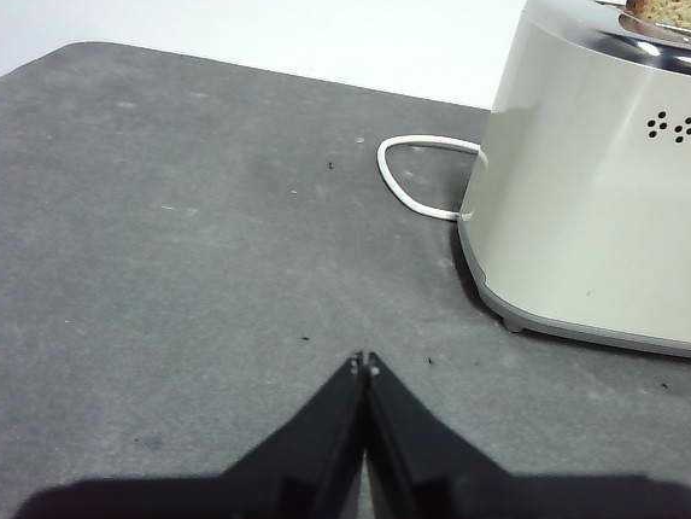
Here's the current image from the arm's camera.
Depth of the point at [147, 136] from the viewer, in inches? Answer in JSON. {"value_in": 20.1}
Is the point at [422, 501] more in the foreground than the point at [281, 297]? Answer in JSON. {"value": true}
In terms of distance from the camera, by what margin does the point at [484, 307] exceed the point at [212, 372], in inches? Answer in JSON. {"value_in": 3.1}
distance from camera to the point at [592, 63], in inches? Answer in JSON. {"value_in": 10.1}
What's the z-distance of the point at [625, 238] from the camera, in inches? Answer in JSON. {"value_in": 11.4}
